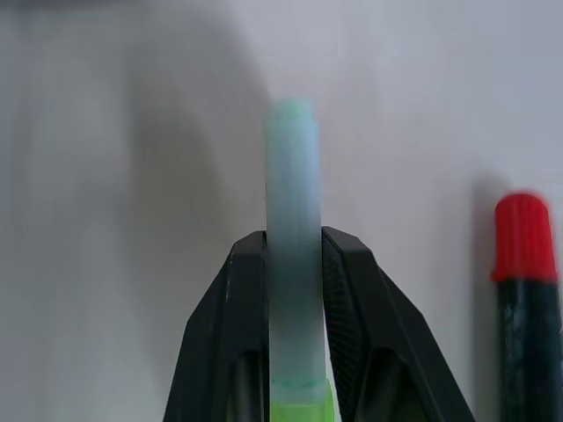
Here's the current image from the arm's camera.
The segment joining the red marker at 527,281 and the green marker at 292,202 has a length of 3.8 inches.
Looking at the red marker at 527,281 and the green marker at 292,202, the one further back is the red marker.
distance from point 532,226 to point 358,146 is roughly 2.8 inches
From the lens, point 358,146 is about 5.7 inches away.
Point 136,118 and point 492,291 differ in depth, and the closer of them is point 492,291.
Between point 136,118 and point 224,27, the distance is 2.4 inches.
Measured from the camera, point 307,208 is 3.5 inches away.
